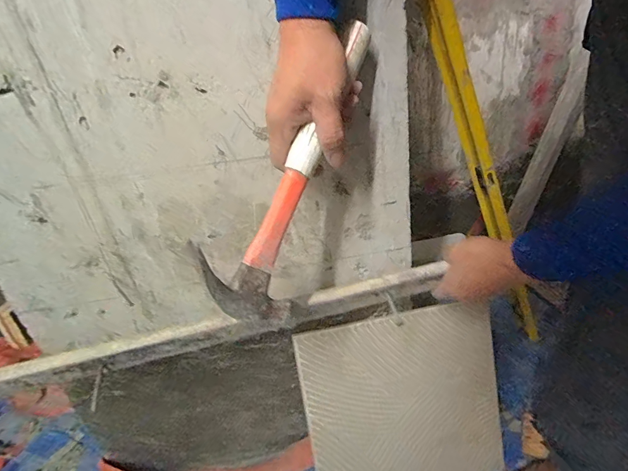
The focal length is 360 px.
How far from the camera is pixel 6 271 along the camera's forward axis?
44.9 centimetres

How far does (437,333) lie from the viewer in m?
0.523

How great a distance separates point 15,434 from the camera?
76.0 centimetres

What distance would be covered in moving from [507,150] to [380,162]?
2.286 ft

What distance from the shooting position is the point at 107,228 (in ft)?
1.420

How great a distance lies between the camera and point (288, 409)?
1.898 feet

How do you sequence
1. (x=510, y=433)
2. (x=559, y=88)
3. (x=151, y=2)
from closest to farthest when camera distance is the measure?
1. (x=151, y=2)
2. (x=510, y=433)
3. (x=559, y=88)

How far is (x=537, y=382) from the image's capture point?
25.07 inches

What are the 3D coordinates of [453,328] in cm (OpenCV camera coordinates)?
(21.2, 14.0, 52.1)

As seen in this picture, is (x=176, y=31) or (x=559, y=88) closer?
(x=176, y=31)

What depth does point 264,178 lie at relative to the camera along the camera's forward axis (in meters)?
0.419

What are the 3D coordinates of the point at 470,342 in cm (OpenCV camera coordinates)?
(24.0, 16.3, 52.3)

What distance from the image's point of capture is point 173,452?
0.592m

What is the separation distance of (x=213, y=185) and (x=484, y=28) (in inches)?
29.72

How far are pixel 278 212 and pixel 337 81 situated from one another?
12.4 centimetres

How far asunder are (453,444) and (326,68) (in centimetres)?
55.8

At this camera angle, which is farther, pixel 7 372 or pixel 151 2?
pixel 7 372

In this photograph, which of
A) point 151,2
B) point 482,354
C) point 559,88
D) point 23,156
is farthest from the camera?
point 559,88

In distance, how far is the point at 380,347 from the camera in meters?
0.521

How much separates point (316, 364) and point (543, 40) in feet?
3.026

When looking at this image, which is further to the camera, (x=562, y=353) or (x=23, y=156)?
(x=562, y=353)

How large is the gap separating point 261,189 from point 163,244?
0.447 feet

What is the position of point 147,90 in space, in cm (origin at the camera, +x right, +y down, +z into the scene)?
(-16.5, -14.6, 37.6)
